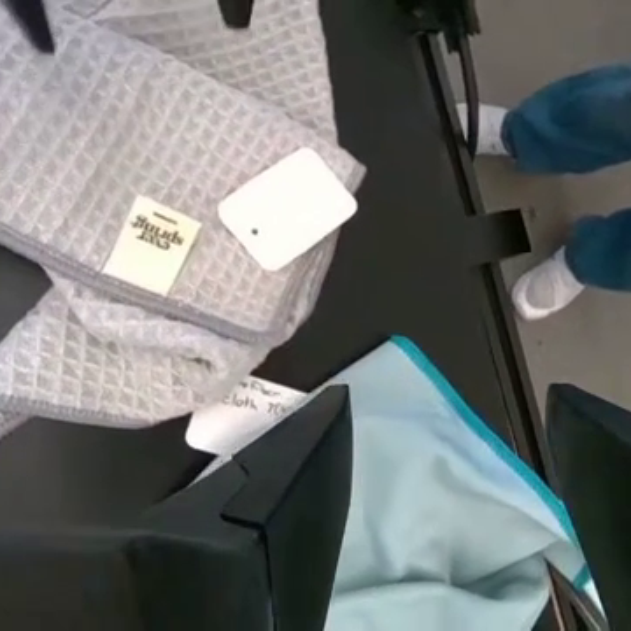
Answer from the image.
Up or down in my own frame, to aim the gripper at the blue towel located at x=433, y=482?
Down.
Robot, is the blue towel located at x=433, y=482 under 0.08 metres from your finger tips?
No.
